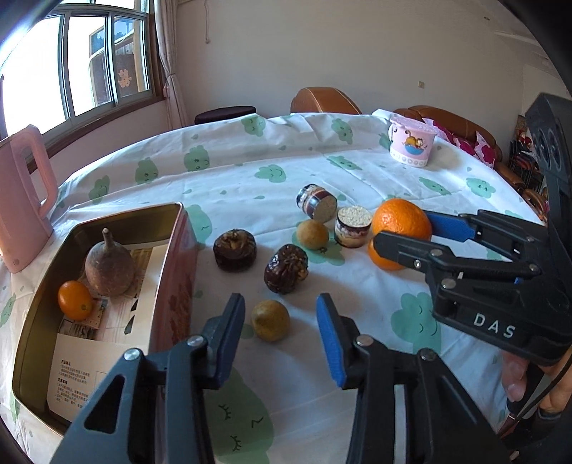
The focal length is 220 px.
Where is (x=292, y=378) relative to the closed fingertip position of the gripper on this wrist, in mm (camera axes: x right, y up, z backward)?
(8, -47, 15)

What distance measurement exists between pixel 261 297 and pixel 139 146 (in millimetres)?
354

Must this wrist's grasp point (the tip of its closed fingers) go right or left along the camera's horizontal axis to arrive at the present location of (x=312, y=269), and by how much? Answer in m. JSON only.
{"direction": "right", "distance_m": 0.027}

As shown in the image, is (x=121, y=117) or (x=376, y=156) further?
(x=121, y=117)

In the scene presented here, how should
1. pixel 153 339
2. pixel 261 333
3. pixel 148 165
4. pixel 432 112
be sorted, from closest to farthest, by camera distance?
pixel 153 339
pixel 261 333
pixel 148 165
pixel 432 112

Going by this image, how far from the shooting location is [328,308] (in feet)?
0.32

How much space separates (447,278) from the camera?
72mm

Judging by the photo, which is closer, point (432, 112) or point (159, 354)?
point (159, 354)

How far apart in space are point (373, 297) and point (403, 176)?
26.1 centimetres

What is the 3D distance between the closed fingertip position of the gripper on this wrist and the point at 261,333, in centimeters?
2.3

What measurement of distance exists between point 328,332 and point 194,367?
5.5 centimetres

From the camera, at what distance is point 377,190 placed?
26.8 cm

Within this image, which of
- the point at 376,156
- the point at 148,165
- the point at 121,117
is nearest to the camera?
the point at 148,165

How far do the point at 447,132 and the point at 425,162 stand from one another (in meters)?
2.16

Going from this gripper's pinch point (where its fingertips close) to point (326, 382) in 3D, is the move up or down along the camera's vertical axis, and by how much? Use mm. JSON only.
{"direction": "down", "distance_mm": 50}

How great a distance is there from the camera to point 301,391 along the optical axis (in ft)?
0.36

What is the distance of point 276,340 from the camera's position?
12.9 cm

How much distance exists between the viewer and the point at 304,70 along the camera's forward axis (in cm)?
177.0

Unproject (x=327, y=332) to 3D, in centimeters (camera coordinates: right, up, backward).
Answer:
(2.1, -3.9, -8.9)

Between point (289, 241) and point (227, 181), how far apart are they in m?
0.15

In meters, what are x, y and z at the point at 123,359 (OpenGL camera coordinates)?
(-0.057, -0.042, -0.057)

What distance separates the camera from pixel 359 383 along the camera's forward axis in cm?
6.0

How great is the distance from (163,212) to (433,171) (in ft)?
1.54

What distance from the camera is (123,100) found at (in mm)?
1123

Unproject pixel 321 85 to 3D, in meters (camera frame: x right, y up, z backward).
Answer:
(0.458, 1.738, -1.891)

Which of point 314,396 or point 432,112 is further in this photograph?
point 432,112

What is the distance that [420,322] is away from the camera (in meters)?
0.14
